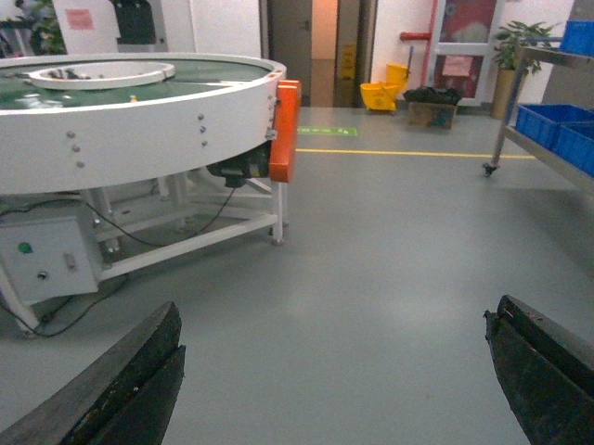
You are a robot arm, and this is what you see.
<question>i need the depth for the spot at pixel column 156, row 336</question>
<answer>~0.08 metres</answer>
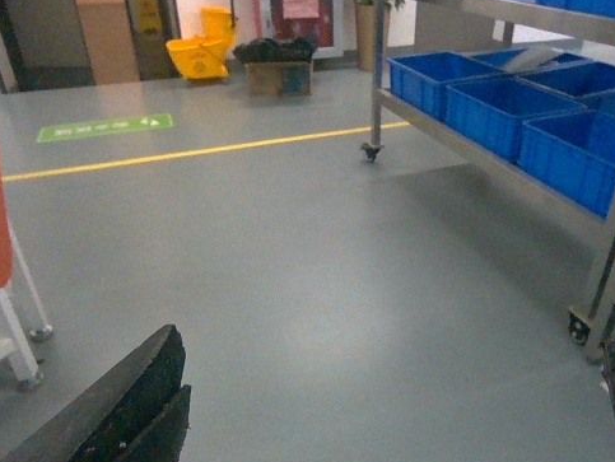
<question>i need the depth for the spot at pixel column 572, row 351</question>
<answer>~1.44 metres</answer>
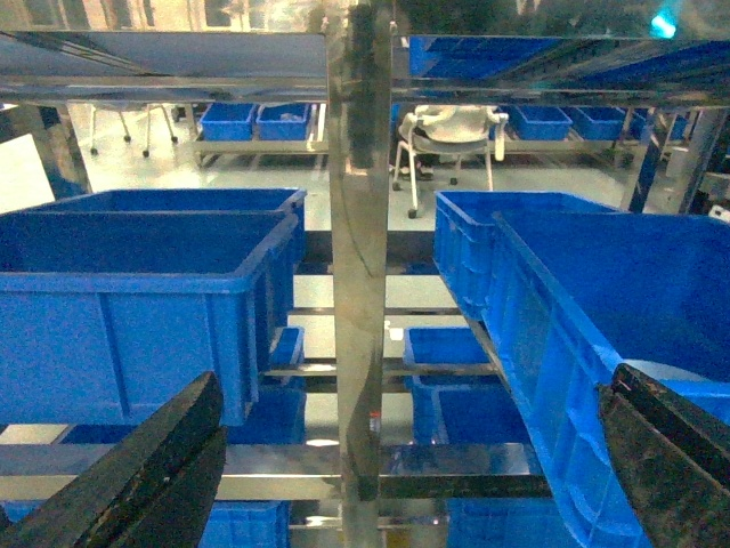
<question>i need the depth for the spot at pixel column 341, row 385</question>
<answer>~0.38 metres</answer>
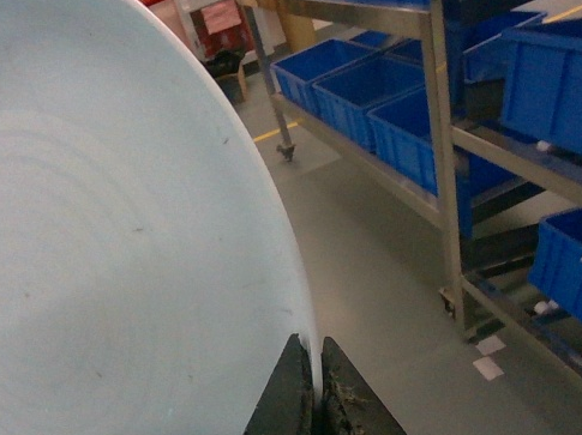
<question>i need the depth for the spot at pixel column 210, row 295</question>
<answer>~0.11 metres</answer>
